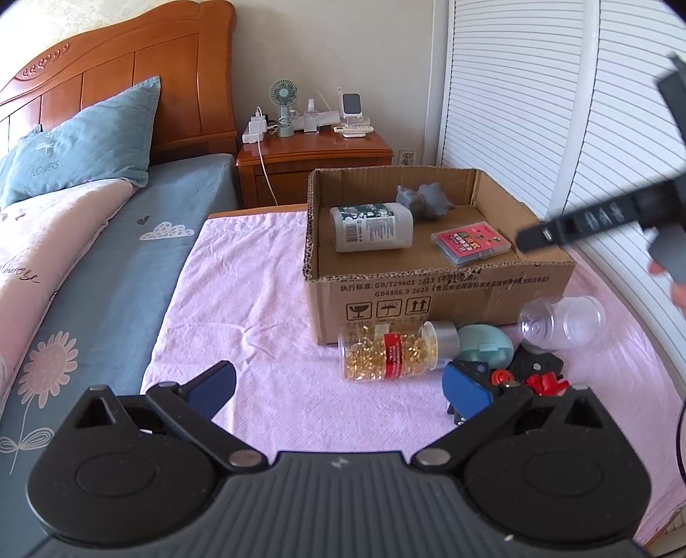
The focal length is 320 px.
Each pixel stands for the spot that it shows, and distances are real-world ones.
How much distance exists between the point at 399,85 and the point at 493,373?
1.264 metres

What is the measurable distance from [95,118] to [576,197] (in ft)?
4.385

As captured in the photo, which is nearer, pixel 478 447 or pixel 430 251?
pixel 478 447

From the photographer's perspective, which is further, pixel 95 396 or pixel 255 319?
pixel 255 319

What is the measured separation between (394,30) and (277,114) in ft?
1.933

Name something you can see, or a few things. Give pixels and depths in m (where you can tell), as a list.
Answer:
- grey toy [422, 199]: 0.390 m
- wooden nightstand [312, 168]
- teal case [484, 343]: 0.247 m
- blue pillow [86, 142]: 0.661 m
- pink cloth [248, 300]: 0.323 m
- white bottle [370, 227]: 0.321 m

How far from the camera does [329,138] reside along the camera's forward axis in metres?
0.977

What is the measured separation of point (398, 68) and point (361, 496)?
1384mm

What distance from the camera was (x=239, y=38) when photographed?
2.900 ft

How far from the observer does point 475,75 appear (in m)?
0.856

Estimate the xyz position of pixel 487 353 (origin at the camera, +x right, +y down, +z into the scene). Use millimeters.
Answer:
(123, 54, 240)

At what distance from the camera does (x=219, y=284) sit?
34.3 centimetres

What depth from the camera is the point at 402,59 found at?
40.41 inches

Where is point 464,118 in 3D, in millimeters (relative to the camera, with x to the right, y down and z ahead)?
(470, -634, 1011)

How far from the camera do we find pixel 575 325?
0.235 metres

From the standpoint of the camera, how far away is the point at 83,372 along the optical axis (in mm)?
328

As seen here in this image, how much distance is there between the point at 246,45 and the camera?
35.66 inches

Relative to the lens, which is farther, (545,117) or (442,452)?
(545,117)
